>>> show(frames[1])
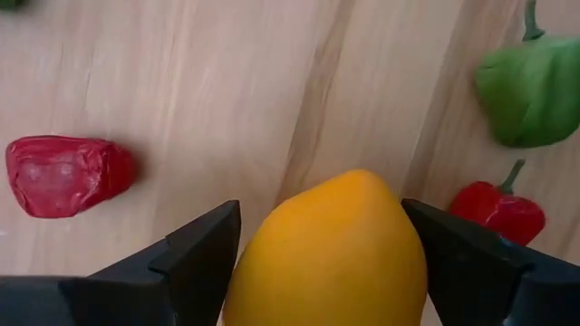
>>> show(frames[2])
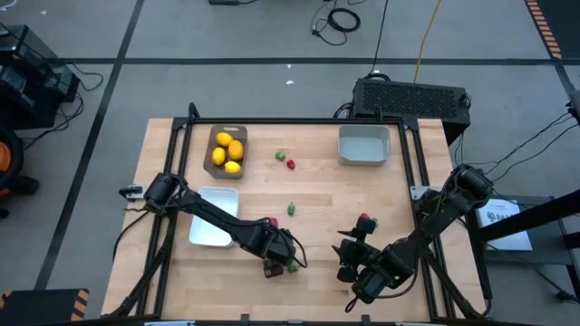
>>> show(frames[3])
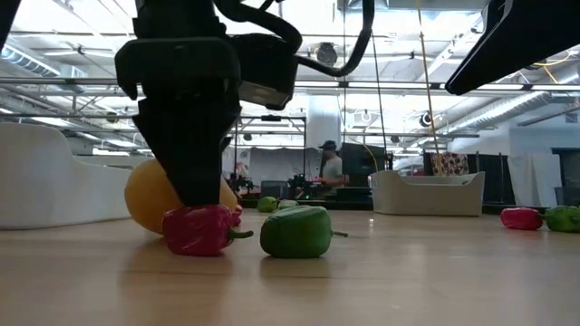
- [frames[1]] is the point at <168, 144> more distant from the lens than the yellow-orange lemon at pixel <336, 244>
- Yes
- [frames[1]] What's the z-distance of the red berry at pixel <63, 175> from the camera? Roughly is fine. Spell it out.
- Ninety-five millimetres
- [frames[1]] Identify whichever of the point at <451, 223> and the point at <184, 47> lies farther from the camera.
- The point at <184, 47>
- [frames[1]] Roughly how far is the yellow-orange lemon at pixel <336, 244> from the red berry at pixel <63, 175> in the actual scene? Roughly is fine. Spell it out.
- Ninety millimetres
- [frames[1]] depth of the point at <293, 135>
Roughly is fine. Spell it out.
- One hundred fourteen millimetres
